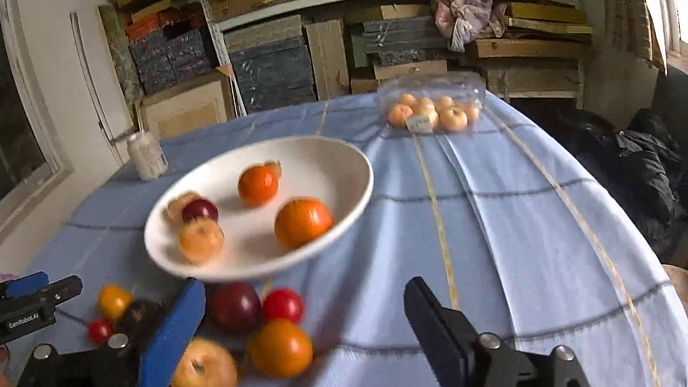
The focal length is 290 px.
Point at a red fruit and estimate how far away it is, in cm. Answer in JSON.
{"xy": [282, 304], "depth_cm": 19.6}
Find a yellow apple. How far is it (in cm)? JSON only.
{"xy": [208, 370], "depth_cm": 15.4}
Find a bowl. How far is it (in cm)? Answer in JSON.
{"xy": [337, 158], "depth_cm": 35.9}
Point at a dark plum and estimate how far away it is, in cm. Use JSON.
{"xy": [234, 306], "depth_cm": 19.4}
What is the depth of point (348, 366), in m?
0.17
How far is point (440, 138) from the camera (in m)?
0.39
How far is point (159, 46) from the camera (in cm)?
139.3
